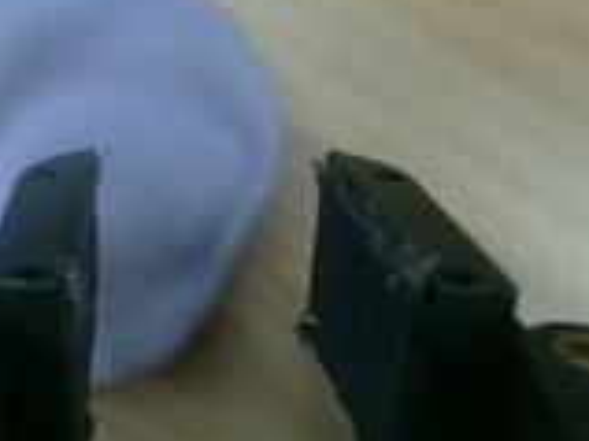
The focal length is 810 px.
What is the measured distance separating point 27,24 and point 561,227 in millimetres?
93

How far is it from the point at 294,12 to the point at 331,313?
0.213 feet

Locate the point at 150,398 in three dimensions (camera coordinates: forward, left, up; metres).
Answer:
(0.123, 0.022, -0.027)

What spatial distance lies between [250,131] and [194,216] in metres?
0.017

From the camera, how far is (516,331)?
0.077m

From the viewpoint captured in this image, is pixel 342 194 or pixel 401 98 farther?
pixel 401 98

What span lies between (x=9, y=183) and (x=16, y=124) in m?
0.010

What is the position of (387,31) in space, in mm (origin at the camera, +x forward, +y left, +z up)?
(143, -15, 33)

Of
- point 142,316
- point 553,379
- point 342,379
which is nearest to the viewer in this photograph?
point 553,379

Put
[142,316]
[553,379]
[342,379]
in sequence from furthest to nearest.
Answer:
1. [142,316]
2. [342,379]
3. [553,379]

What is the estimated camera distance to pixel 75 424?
0.074m

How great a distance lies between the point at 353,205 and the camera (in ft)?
0.305

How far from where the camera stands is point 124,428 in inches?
4.77

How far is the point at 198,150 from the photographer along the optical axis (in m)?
0.129

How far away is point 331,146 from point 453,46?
0.028 m

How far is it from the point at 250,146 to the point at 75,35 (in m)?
0.035

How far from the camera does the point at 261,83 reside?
135 millimetres

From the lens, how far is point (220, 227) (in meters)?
0.128

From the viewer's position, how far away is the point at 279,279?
0.130 m

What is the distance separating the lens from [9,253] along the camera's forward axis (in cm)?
7.5

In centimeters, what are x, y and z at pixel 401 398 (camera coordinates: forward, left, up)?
(7.9, -0.9, -1.6)

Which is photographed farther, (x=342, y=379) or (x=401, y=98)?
(x=401, y=98)

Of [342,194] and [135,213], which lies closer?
[342,194]
